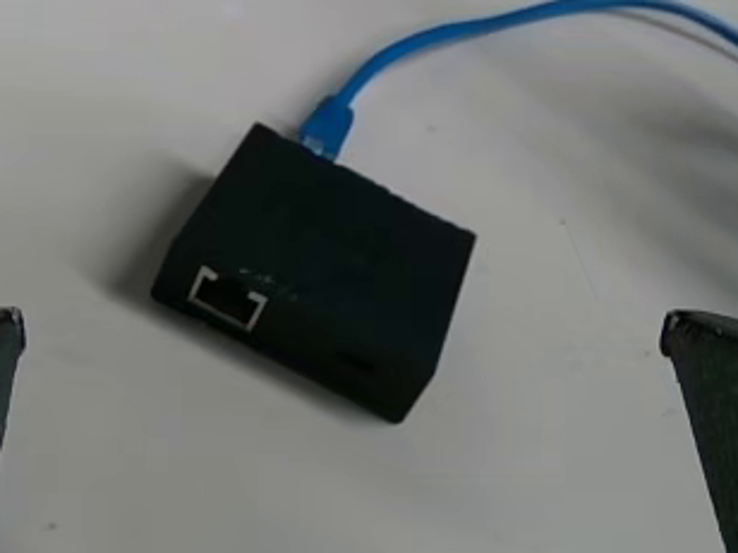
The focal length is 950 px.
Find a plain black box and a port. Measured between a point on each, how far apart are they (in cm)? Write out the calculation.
Plain black box: pixel (298, 257), depth ≈ 18.2 cm
Port: pixel (219, 298), depth ≈ 17.8 cm
Difference in the image plane ≈ 1.7 cm
Depth difference = 18.2 - 17.8 = 0.4 cm
Straight-line distance = √(difference in the image plane² + depth difference²) = √(1.7² + 0.4²) = 1.7 cm
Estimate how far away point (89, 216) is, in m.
0.193
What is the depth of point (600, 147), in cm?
26.8
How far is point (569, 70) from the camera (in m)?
0.291
